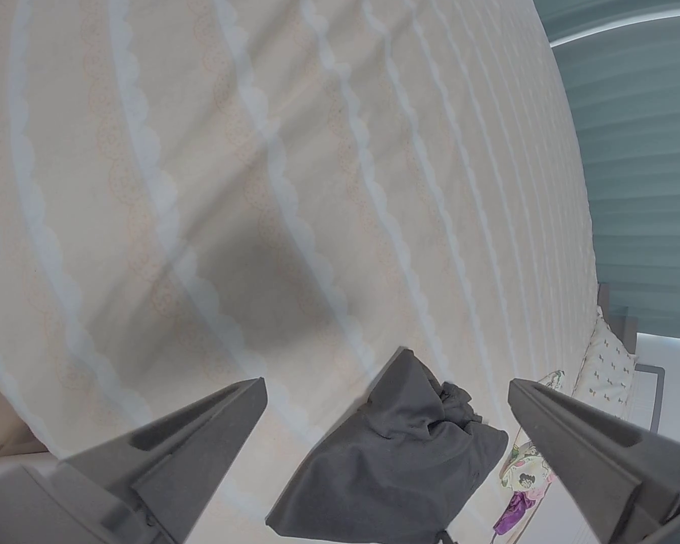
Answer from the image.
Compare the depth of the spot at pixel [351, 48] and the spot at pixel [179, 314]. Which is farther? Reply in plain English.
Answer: The spot at pixel [351, 48] is further.
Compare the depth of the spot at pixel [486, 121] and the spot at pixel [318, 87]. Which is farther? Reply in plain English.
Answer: The spot at pixel [486, 121] is further.
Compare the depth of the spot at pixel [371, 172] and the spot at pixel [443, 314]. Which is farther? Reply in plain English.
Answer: The spot at pixel [443, 314] is further.
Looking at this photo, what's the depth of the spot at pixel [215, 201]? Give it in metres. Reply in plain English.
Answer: Approximately 0.156 meters.
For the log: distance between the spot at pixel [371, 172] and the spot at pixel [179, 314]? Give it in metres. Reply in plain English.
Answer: Around 0.178 meters, point to point.
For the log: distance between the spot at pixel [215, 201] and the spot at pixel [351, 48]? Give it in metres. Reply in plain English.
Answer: The distance is about 0.180 meters.
